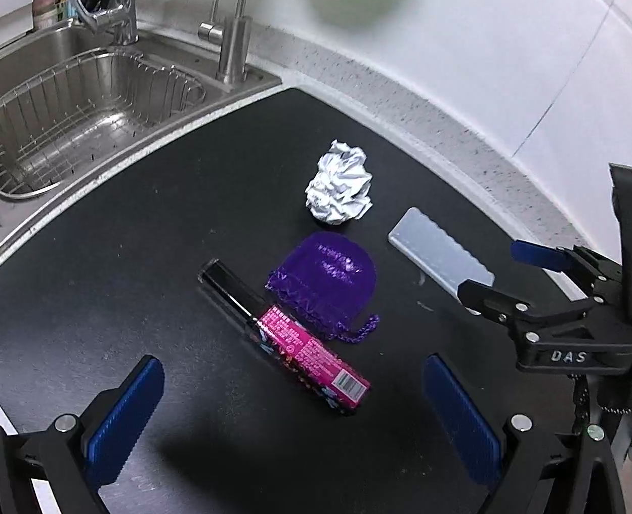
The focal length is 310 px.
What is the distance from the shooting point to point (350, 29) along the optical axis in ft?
1.103

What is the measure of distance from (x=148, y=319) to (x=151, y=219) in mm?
81

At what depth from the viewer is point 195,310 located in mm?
183

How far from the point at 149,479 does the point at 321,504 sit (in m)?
0.099

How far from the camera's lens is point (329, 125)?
341 millimetres

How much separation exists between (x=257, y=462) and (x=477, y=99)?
42.3 cm

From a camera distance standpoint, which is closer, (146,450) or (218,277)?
(146,450)

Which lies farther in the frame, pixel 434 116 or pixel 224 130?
pixel 434 116

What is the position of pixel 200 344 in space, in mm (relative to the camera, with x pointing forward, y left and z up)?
(172, 69, -52)

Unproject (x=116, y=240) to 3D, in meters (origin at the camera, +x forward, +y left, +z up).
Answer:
(0.190, 0.142, 0.013)

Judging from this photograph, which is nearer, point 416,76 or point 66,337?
point 66,337

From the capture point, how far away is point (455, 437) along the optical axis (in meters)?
0.079

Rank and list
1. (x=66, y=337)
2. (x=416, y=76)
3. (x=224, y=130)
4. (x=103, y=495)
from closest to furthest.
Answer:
(x=103, y=495) < (x=66, y=337) < (x=224, y=130) < (x=416, y=76)

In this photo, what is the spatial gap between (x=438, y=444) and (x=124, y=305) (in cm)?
23.3

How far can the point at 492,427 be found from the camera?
0.065 m

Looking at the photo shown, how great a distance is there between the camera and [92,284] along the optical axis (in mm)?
168

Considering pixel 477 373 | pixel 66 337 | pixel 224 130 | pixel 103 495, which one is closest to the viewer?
pixel 103 495

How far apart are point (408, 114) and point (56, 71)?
568mm

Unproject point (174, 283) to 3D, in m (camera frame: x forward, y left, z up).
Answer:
(0.188, 0.092, -0.017)

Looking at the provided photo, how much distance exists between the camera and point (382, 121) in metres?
0.389

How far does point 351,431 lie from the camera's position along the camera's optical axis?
6.67 inches

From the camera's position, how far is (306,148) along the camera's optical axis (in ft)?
0.997

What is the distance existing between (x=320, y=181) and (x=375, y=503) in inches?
8.81
